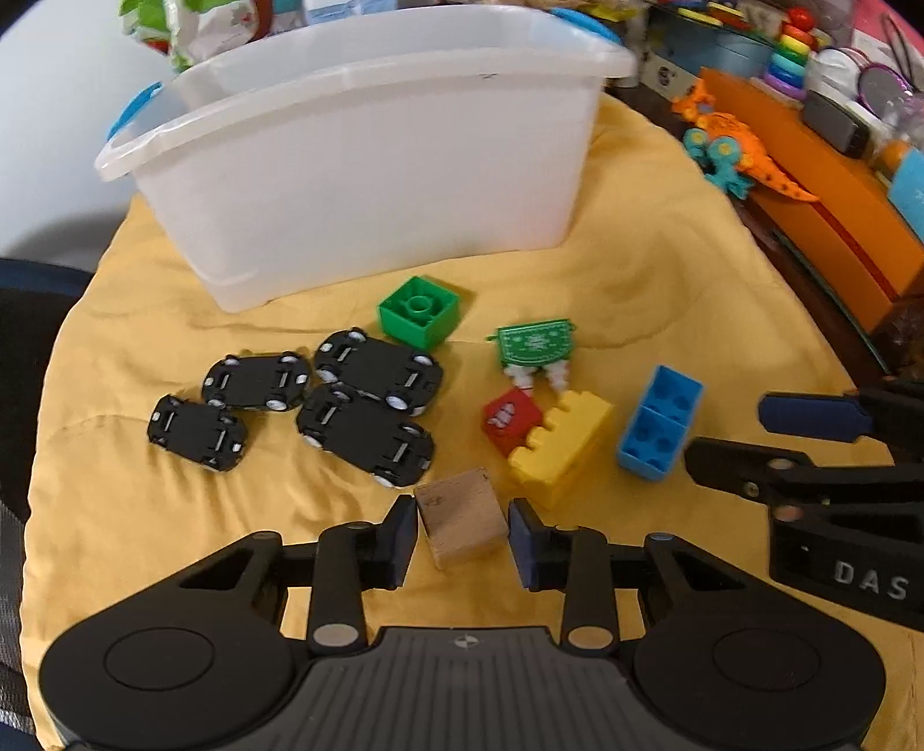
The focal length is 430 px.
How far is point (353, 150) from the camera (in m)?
0.17
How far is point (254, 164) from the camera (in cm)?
15.9
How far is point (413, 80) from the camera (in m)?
0.14
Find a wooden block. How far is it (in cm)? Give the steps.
Location: (460, 512)
Opposite edges: (450, 477), (474, 555)
Apparent span = √((474 − 450)² + (555 − 477)²) = 82 px
Real span ≈ 2.9 cm
Depth = focal length × real span ÷ apparent span = 430 × 2.9 ÷ 82 = 15.2 cm
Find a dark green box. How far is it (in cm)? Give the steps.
Location: (418, 313)
Opposite edges: (388, 297), (453, 330)
Apparent span = √((453 − 388)² + (330 − 297)²) = 73 px
Real span ≈ 3.8 cm
Depth = focal length × real span ÷ apparent span = 430 × 3.8 ÷ 73 = 22.4 cm
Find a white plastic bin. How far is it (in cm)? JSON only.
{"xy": [383, 142], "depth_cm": 16.9}
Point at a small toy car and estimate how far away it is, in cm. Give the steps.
Location: (370, 437)
Opposite edges: (350, 463), (382, 405)
Apparent span = √((382 − 350)² + (463 − 405)²) = 66 px
Real span ≈ 3.0 cm
Depth = focal length × real span ÷ apparent span = 430 × 3.0 ÷ 66 = 19.5 cm
